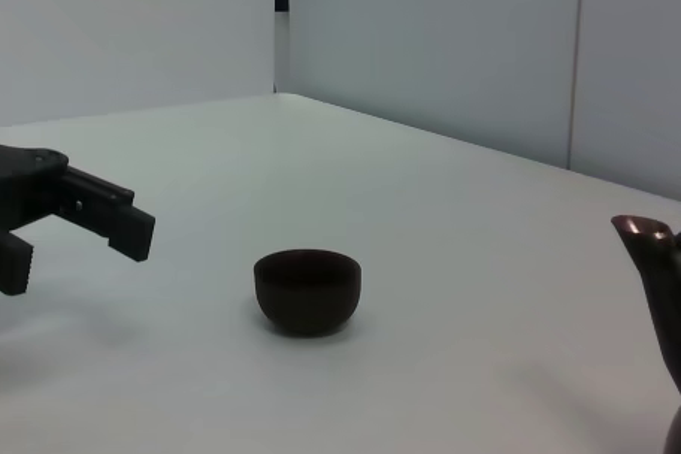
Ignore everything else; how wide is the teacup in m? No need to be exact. 0.05m
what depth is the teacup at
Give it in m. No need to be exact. 0.41m
